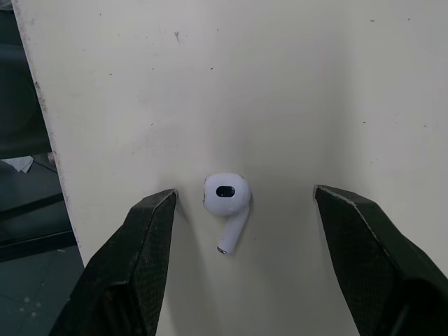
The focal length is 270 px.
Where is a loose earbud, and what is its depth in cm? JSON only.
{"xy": [227, 194], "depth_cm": 10.4}
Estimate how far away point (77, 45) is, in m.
0.105
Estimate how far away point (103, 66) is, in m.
0.106
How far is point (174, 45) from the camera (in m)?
0.105
